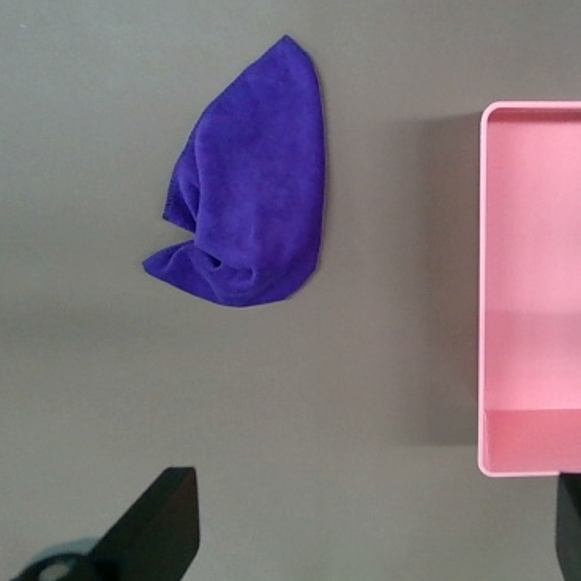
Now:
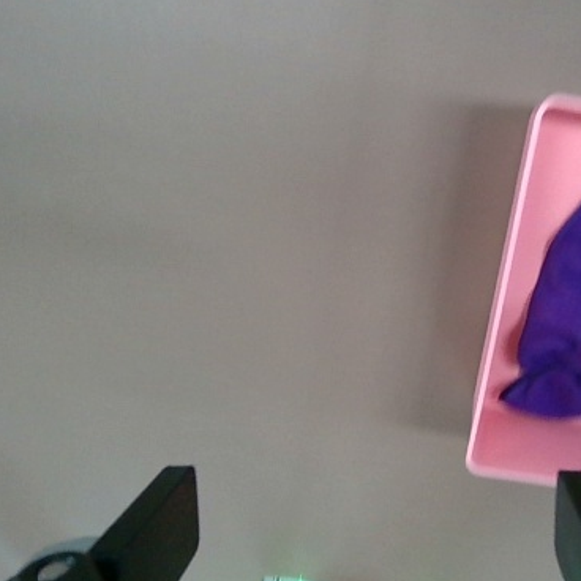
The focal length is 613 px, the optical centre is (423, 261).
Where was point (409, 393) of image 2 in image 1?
[415, 411]
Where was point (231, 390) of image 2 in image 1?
[240, 440]
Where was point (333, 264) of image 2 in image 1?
[317, 298]
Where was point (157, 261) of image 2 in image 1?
[145, 326]
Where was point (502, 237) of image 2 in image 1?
[476, 242]
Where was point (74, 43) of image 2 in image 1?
[29, 130]
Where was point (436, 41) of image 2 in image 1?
[376, 66]
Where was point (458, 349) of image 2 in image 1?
[454, 359]
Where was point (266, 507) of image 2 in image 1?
[295, 550]
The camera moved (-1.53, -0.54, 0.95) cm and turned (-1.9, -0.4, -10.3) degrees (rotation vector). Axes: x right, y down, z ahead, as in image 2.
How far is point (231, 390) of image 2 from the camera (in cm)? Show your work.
In image 1: (240, 440)
Lens distortion: small
With the camera's turn undone = (240, 440) rotated by (1.9, 0.4, 10.3) degrees = (219, 383)
Shift in x = 219 - 231 = -12 px
Pixels from centre = 219 - 423 = -204 px
Depth = (focal length · move right - pixels from centre · move ahead) / shift = (613 · (-1.53) - (-204) · 0.95) / (-12) = (-937.89 - (-193.8)) / (-12) = -744.09 / (-12) = 62.0 cm
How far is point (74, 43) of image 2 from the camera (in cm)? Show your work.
In image 1: (29, 130)
Lens distortion: small
With the camera's turn undone = (29, 130) rotated by (1.9, 0.4, 10.3) degrees = (63, 41)
Shift in x = 63 - 74 = -11 px
Pixels from centre = 63 - 423 = -360 px
Depth = (focal length · move right - pixels from centre · move ahead) / shift = (613 · (-1.53) - (-360) · 0.95) / (-11) = (-937.89 - (-342)) / (-11) = -595.89 / (-11) = 54.2 cm
